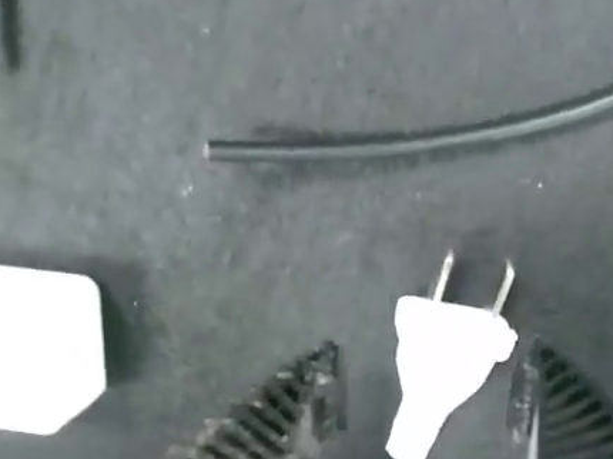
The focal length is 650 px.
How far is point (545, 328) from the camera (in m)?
0.144
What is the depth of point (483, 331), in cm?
14.1
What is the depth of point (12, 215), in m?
0.142
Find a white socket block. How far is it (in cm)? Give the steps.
Pixel: (29, 369)
Edge pixels: (29, 270), (29, 432)
Size in the image = 432 − 270 = 162 px
True size ≈ 3.5 cm
Depth = focal length × true size ÷ size in the image = 650 × 3.5 ÷ 162 = 14.0 cm
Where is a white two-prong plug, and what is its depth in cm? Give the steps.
Pixel: (451, 342)
Edge pixels: (396, 355), (499, 362)
Size in the image = √((499 − 396)² + (362 − 355)²) = 103 px
True size ≈ 2.3 cm
Depth = focal length × true size ÷ size in the image = 650 × 2.3 ÷ 103 = 14.5 cm
